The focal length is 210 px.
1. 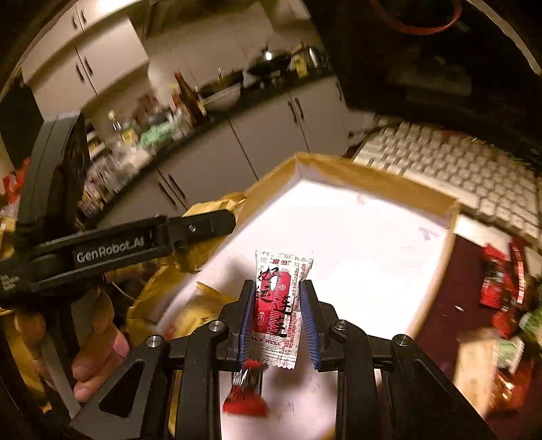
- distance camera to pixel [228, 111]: 0.819 m.
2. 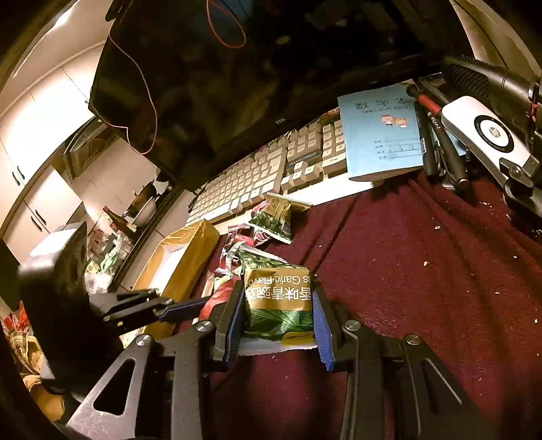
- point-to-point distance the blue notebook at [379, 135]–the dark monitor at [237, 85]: 0.242 m.
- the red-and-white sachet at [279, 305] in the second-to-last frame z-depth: 0.117 m.
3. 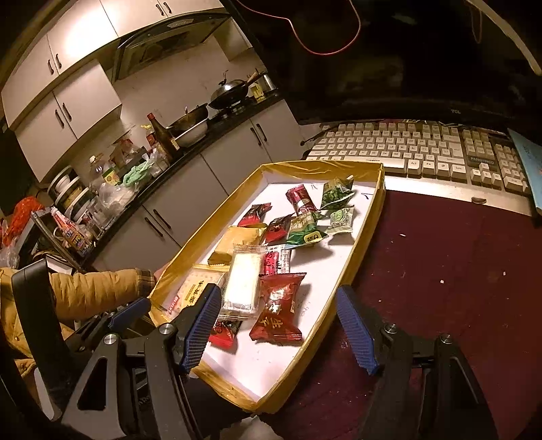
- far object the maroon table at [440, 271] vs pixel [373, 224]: Pixel [373, 224].
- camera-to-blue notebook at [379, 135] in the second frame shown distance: 0.177 m.
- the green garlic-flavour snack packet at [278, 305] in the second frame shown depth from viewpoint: 0.098 m.
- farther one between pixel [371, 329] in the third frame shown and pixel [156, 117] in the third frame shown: Pixel [156, 117] in the third frame shown.
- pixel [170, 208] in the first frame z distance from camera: 0.850 m.
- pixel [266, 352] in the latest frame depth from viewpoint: 0.180 m.
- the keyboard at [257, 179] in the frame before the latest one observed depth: 0.323 m.
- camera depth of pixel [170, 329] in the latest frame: 0.073 m.
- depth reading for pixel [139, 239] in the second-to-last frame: 0.982 m.
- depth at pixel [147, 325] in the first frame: 0.203 m.
